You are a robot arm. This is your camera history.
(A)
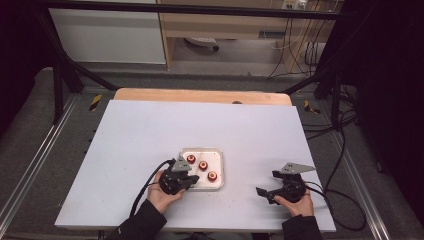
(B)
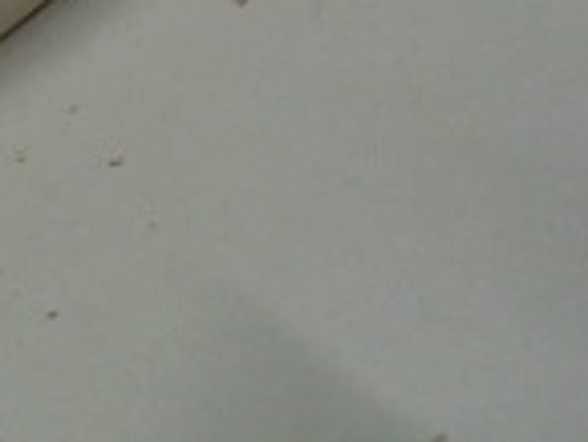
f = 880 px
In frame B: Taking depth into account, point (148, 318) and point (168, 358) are 0.3 inches apart.
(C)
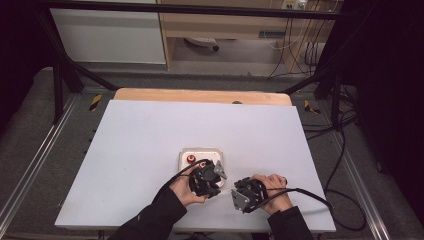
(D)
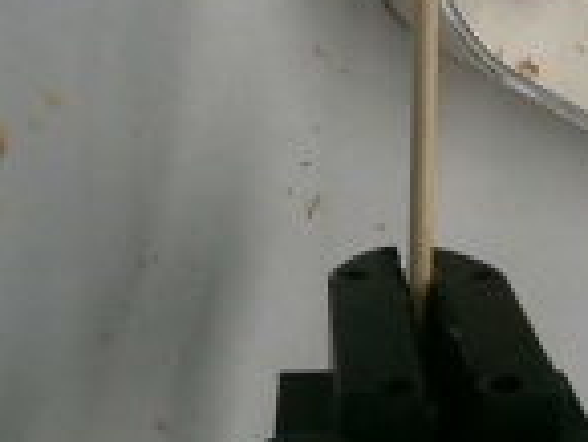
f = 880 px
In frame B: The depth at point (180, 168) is 6.3 inches.
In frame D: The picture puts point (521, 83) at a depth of 5.1 inches.
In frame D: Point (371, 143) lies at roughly 5.5 inches from the camera.
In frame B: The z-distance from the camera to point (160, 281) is 5.7 inches.
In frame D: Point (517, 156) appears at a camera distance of 6.3 inches.
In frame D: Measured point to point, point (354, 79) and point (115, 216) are 1.7 inches apart.
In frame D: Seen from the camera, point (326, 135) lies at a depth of 5.3 inches.
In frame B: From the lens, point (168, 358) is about 5.3 inches away.
